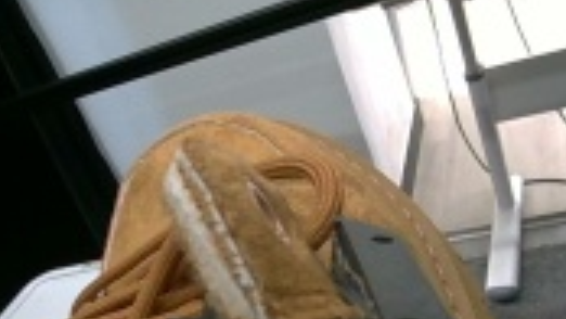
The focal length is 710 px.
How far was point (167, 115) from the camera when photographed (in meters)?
1.919

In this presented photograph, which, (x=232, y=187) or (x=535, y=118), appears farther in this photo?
(x=535, y=118)

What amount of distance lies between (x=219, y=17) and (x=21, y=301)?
4.222 feet

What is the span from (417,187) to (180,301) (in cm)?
203.6

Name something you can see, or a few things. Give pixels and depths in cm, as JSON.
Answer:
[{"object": "suede strip", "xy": [245, 229], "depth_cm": 9.5}]

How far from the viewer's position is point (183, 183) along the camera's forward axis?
117 mm

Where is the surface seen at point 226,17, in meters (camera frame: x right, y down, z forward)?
(-0.138, -0.330, 1.712)

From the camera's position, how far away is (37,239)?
1578 millimetres

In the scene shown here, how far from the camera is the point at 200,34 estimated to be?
1170 millimetres

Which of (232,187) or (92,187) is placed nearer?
(232,187)

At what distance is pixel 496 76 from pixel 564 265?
0.463 metres

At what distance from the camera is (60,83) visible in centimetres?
129.8

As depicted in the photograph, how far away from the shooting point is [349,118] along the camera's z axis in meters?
1.808

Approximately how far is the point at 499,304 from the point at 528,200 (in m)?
0.420

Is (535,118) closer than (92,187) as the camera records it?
No

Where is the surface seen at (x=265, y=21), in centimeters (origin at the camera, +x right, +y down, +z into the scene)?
(-3.0, -21.2, 112.8)

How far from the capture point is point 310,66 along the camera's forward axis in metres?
1.771

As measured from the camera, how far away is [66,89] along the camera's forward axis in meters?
1.298
